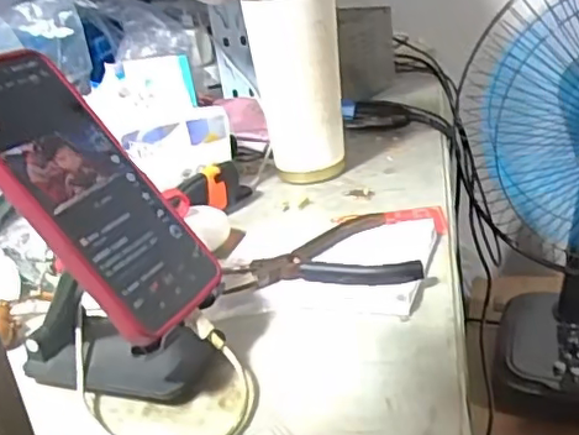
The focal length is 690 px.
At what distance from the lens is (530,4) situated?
0.666 metres

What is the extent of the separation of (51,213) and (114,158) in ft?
0.196

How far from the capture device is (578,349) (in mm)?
828

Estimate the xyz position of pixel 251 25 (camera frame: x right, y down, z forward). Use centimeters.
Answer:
(-3.3, -16.6, 59.8)

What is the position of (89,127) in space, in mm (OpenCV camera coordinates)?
(-114, -51, 395)

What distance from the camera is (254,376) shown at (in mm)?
386

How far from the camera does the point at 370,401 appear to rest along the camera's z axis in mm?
351

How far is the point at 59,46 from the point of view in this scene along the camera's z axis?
808 mm

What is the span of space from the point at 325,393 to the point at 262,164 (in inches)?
14.54

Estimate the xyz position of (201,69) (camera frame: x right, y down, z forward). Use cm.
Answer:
(-11.4, -19.1, 90.0)

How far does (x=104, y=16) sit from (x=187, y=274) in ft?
1.937

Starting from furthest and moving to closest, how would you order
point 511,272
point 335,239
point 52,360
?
point 511,272 → point 335,239 → point 52,360

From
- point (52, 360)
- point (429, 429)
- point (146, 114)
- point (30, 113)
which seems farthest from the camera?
point (146, 114)

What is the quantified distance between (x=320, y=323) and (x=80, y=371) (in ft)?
0.467

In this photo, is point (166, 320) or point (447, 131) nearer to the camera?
point (166, 320)

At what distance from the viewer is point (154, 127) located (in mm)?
599

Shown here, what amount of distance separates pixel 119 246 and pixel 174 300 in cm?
4.1

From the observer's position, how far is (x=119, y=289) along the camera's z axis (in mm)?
350

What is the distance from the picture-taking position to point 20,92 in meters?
0.376

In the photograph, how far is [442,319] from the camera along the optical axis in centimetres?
40.9

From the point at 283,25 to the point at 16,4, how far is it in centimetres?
40.0

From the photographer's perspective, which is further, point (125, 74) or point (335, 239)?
point (125, 74)

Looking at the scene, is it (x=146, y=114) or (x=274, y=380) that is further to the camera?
(x=146, y=114)
